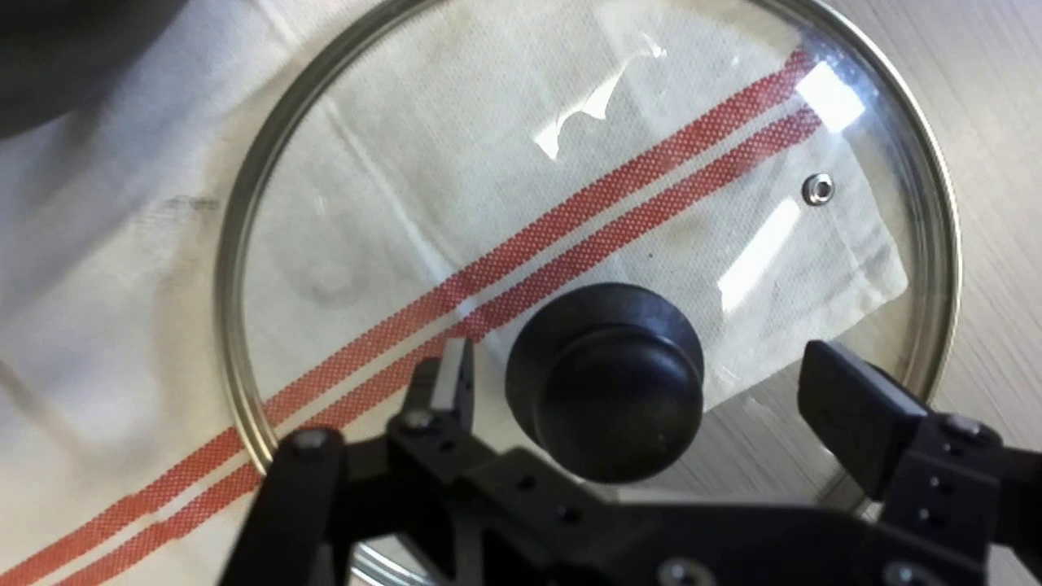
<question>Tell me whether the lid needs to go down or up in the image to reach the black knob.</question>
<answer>down</answer>
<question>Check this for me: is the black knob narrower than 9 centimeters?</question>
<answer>yes</answer>
